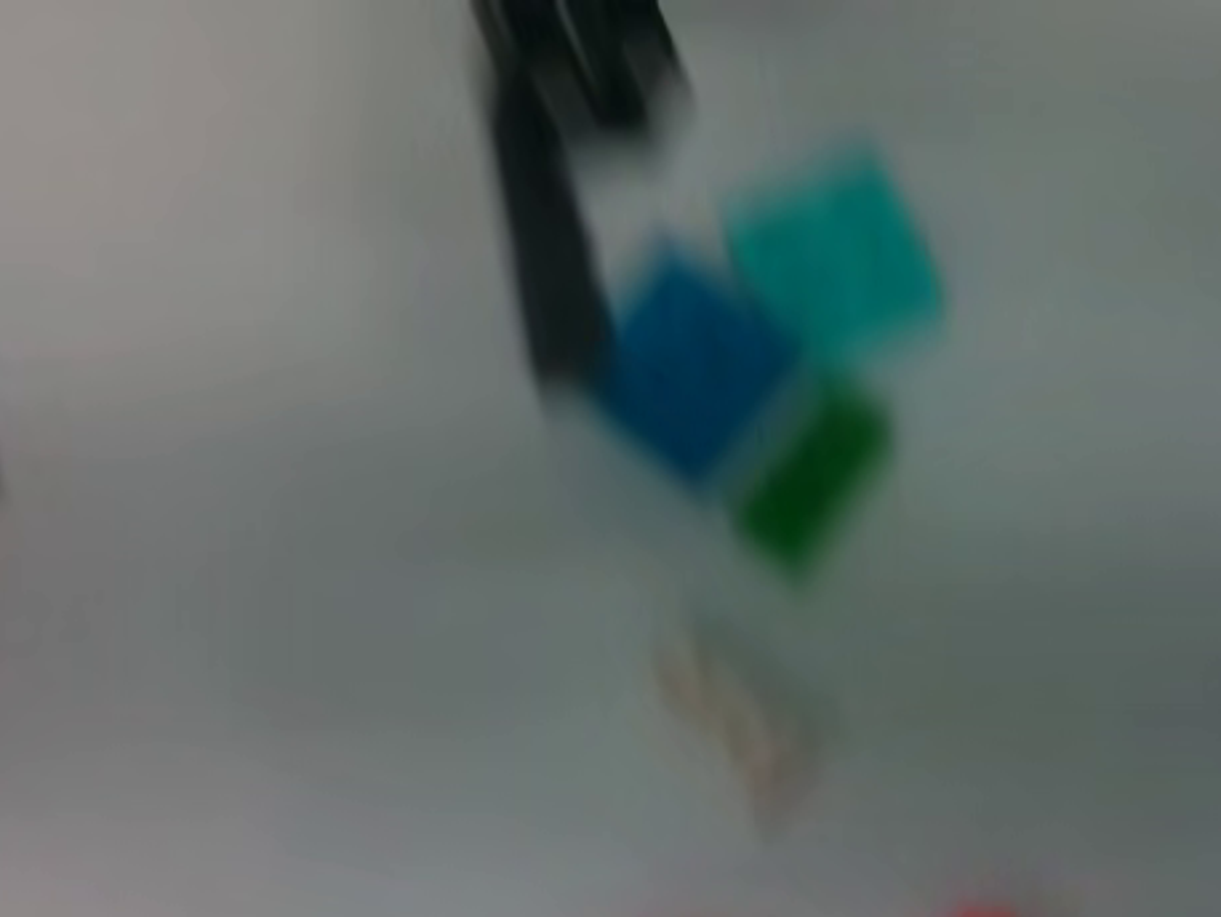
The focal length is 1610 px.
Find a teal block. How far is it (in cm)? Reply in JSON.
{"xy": [827, 246], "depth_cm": 31.0}
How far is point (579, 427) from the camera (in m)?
0.307
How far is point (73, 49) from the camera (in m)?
0.330
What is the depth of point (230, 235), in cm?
31.9
